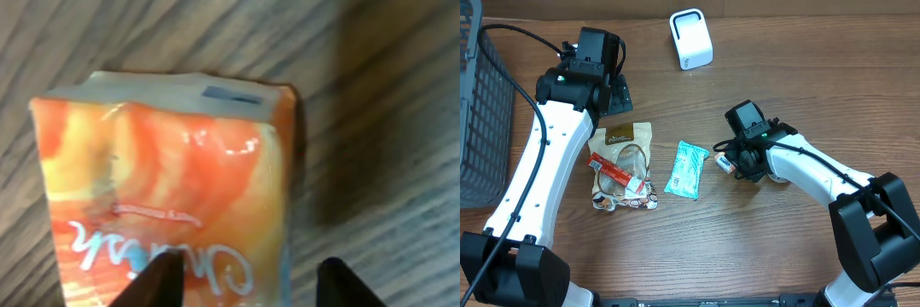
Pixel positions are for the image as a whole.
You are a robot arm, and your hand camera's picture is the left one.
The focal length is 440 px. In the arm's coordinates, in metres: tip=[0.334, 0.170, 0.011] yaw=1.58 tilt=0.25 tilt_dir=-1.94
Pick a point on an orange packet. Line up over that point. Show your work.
Orange packet: at (169, 186)
Going straight down, the gripper lands at: (252, 278)
Error right in the picture: about -0.016 m
Error up in the picture: about 0.022 m
Picture right, in the arm's axes = (cos(yaw), sin(yaw)) = (cos(1.58), sin(1.58)) = (-0.009, 1.000)
Picture up, in the arm's axes = (-sin(yaw), cos(yaw)) = (-1.000, -0.009)
Move = error right * picture right + error up * picture up = -0.016 * (-0.009, 1.000) + 0.022 * (-1.000, -0.009) = (-0.022, -0.016) m
New position = tip + move = (0.334, 0.170) + (-0.022, -0.016) = (0.312, 0.154) m
Distance to move = sqrt((-0.022)^2 + (-0.016)^2) = 0.027 m
Already lined up (within 0.02 m)? 0.027 >= 0.02, so no
